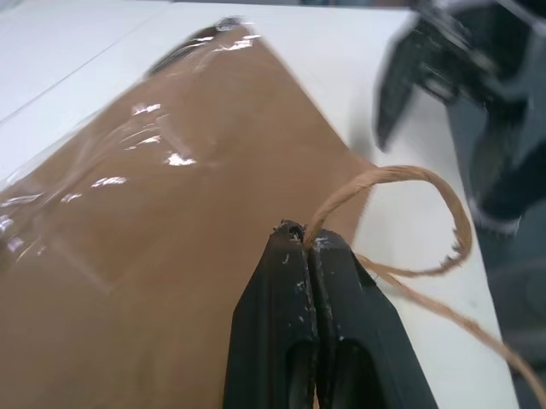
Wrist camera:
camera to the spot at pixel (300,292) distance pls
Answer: 6.3 cm.
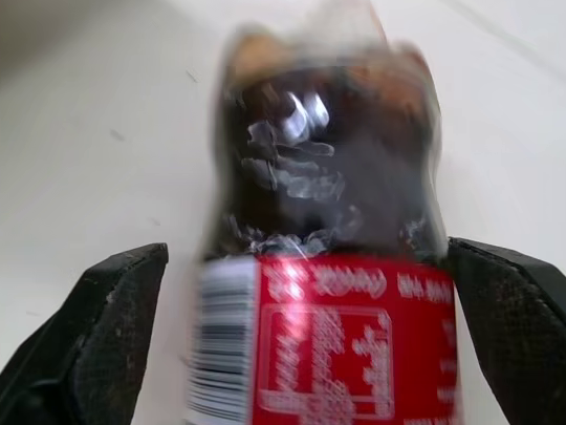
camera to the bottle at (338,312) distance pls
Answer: 8.1 cm.
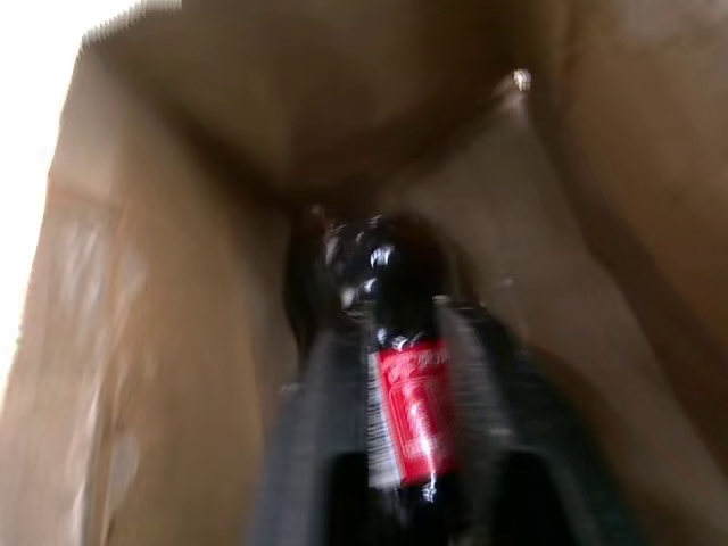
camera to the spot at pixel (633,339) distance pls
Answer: 11.7 cm.
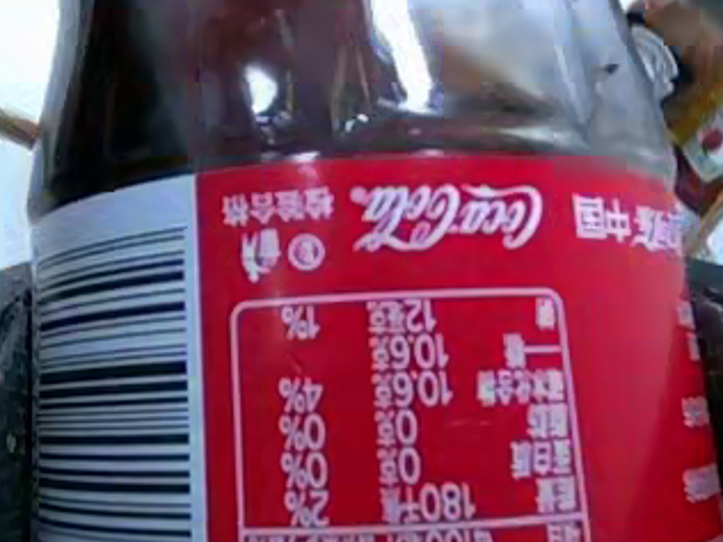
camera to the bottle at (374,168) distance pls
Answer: 6.3 cm.
